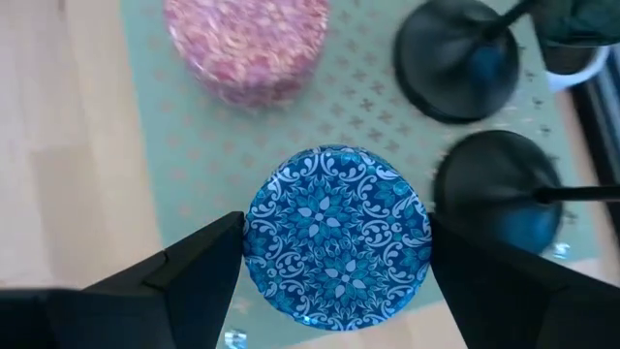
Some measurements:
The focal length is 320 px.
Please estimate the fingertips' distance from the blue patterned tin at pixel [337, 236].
0.013 m
